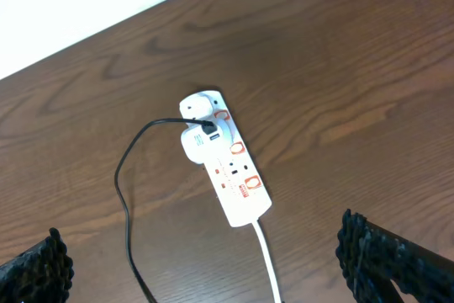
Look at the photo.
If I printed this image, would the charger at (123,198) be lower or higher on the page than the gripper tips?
higher
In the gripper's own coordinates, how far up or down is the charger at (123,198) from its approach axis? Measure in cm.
down 18.1 cm
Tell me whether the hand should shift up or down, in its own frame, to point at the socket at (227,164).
down
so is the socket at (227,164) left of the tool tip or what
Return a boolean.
false
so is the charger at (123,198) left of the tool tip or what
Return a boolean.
true
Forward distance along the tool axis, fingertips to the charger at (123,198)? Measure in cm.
29.5 cm
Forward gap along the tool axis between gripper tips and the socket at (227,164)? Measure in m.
0.278 m
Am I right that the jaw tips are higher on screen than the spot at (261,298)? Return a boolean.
true
